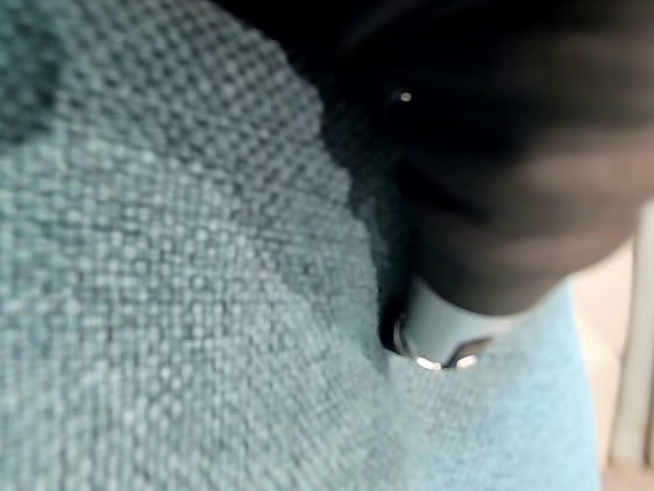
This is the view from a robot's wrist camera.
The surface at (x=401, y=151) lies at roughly seventy-four millimetres from the camera.
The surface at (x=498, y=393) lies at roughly one hundred seventeen millimetres from the camera.
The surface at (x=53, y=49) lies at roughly fifty-nine millimetres from the camera.
